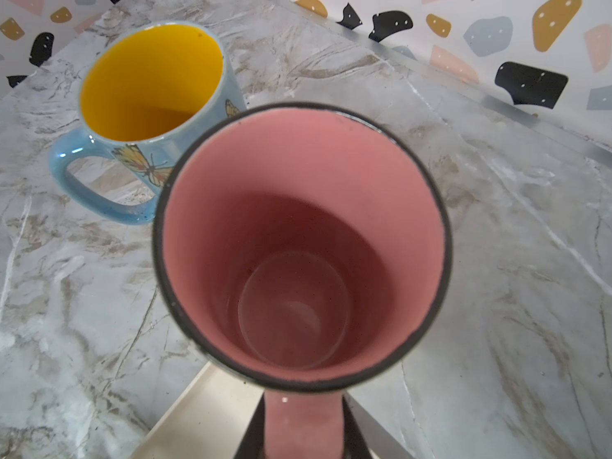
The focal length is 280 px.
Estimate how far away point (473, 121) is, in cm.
25.7
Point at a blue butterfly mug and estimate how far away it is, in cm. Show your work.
Location: (161, 88)
Endpoints: (75, 200), (212, 34)
Span in pixels = sqrt((212 - 75)^2 + (200 - 34)^2) = 215 px
Real span ≈ 13.3 cm
Distance = focal length * real span / span in pixels = 280 * 13.3 / 215 = 17.3 cm
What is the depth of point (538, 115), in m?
0.273
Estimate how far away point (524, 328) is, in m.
0.197
